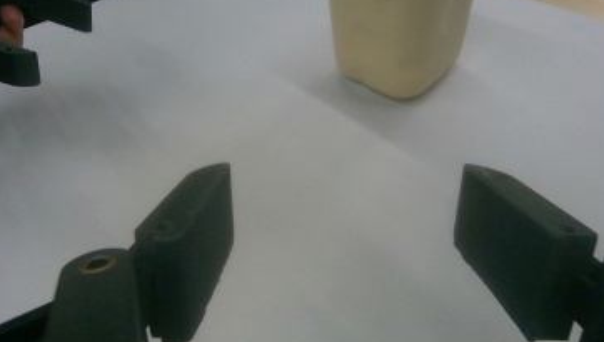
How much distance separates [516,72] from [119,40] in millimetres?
397

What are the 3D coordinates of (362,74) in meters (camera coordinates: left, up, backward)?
(-0.049, 0.077, -0.285)

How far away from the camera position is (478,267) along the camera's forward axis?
0.09m

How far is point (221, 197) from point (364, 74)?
22.4cm

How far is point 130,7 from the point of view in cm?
44.9

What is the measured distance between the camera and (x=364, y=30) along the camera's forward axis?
250 millimetres

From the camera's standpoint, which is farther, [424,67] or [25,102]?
[25,102]

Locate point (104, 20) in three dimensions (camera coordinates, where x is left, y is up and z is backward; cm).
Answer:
(23.7, 18.0, -43.4)

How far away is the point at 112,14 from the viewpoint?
443 mm

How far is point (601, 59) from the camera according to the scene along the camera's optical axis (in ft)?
0.94

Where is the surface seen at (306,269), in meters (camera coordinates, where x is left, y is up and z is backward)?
(-0.003, -0.056, -0.208)

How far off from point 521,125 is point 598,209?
7.3 cm

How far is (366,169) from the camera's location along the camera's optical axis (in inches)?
9.73

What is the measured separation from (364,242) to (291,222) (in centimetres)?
4.7

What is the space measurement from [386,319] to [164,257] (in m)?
0.15

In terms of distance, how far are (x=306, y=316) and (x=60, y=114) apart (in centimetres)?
28.8

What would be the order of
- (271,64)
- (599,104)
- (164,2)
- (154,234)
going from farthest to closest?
(164,2), (271,64), (599,104), (154,234)

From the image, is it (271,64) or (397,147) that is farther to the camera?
(271,64)

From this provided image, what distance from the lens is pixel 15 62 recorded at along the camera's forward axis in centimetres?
20.6

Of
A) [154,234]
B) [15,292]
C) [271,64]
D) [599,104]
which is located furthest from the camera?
[271,64]

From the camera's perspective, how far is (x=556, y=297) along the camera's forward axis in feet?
0.23

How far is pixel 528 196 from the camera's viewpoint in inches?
3.14

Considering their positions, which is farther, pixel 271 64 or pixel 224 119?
pixel 271 64
